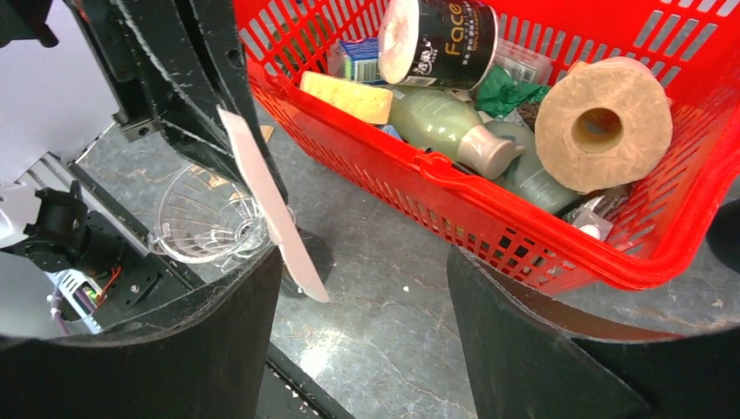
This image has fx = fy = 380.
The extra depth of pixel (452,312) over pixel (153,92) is 9.6 inches.
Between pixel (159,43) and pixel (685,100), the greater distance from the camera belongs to pixel (685,100).
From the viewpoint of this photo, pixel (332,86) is 15.4 inches away.
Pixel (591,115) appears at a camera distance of 13.8 inches.
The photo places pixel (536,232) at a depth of 8.7 inches.
